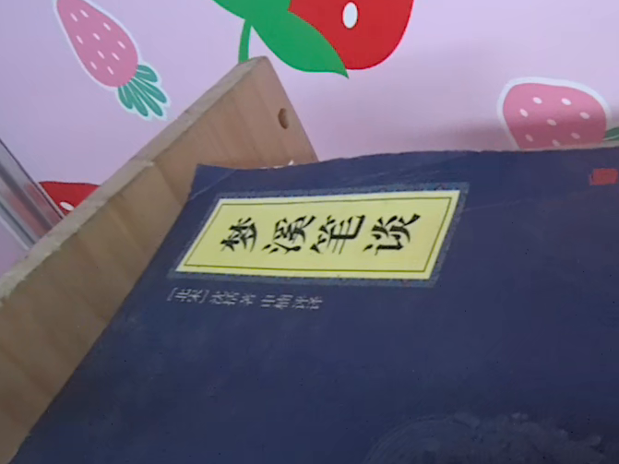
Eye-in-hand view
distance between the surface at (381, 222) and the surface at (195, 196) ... 0.088 m
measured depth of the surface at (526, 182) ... 0.167 m
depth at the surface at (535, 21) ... 0.343 m
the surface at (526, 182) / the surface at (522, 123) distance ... 0.234 m
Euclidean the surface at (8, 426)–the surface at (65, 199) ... 0.533 m
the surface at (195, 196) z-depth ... 0.247 m
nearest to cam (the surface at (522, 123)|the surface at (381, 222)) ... the surface at (381, 222)
